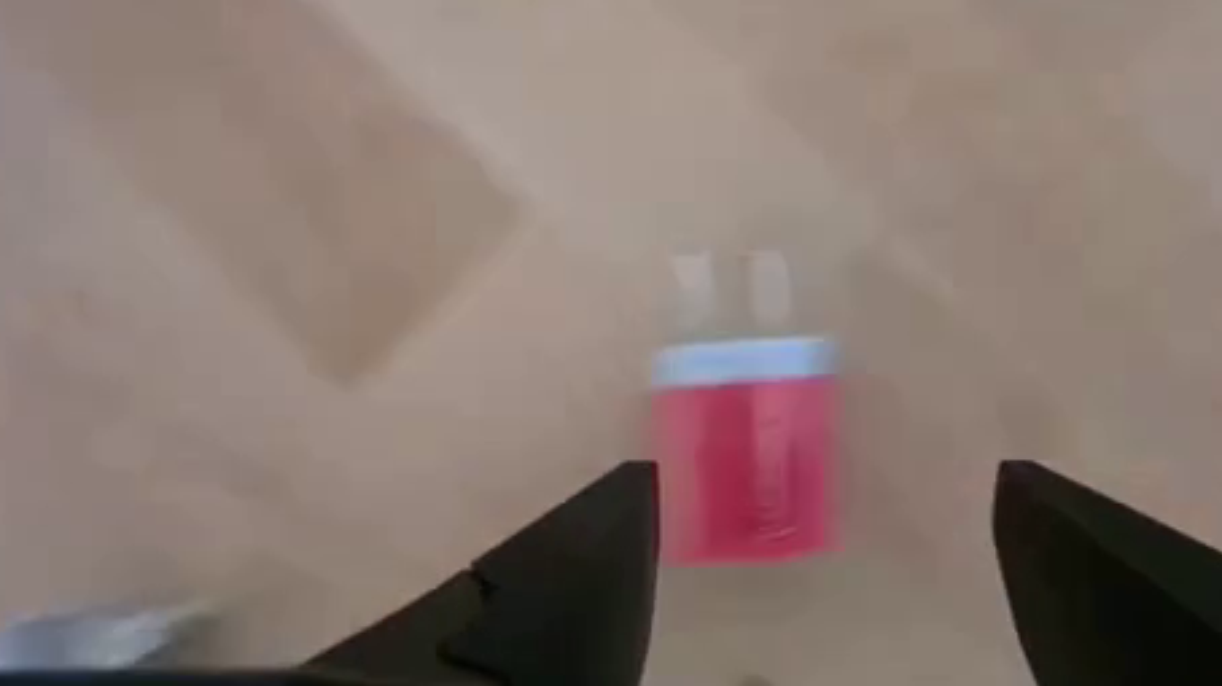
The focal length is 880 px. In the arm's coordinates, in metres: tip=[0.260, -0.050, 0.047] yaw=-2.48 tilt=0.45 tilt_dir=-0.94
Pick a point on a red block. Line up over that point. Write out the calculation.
Red block: pixel (744, 455)
Where the gripper would land: (808, 479)
Gap right in the picture ~ -0.011 m
Gap up in the picture ~ 0.004 m
Picture right, in the arm's axes = (cos(yaw), sin(yaw)) = (cos(-2.48), sin(-2.48)) = (-0.789, -0.614)
Picture up, in the arm's axes = (-sin(yaw), cos(yaw)) = (0.614, -0.789)
Move = gap right * picture right + gap up * picture up = -0.011 * (-0.789, -0.614) + 0.004 * (0.614, -0.789) = (0.011, 0.004) m
New position = tip + move = (0.260, -0.050) + (0.011, 0.004) = (0.271, -0.046) m
Distance to move = sqrt(0.011**2 + 0.004**2) = 0.012 m
Lined up before moving (within 0.02 m)? 0.012 < 0.02, so yes
